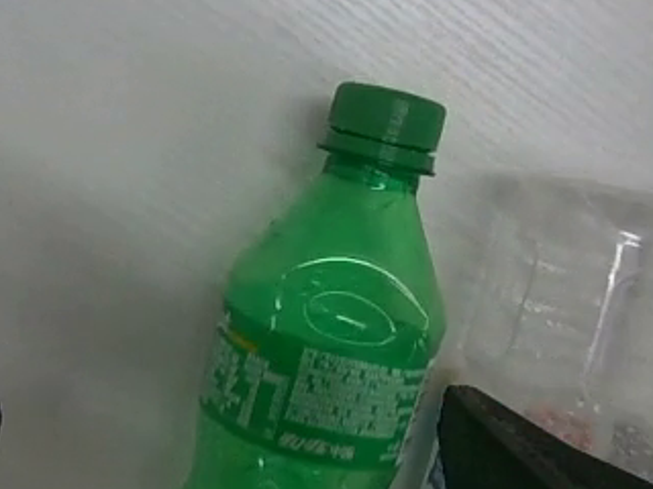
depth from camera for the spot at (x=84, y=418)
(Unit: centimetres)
About 24.8 cm.

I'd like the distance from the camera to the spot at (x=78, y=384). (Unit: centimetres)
About 24.6 cm.

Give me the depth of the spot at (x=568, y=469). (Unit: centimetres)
About 10.1 cm.

